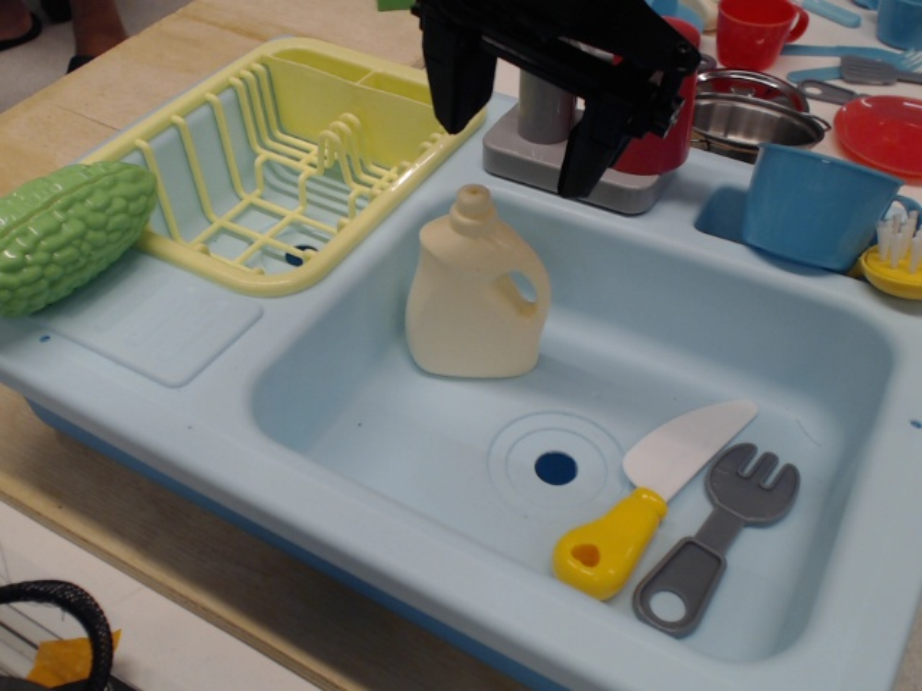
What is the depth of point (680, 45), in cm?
26.1
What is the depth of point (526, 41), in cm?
28.3
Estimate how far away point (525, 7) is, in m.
0.262
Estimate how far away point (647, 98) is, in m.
0.274
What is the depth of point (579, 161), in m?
0.291
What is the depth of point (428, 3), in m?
0.285
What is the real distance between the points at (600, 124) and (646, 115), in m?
0.014
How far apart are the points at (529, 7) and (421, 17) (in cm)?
4.5
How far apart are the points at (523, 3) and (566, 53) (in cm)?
2.5
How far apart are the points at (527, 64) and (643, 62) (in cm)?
4.6
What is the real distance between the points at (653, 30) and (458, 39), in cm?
6.9
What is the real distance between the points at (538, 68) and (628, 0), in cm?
3.5
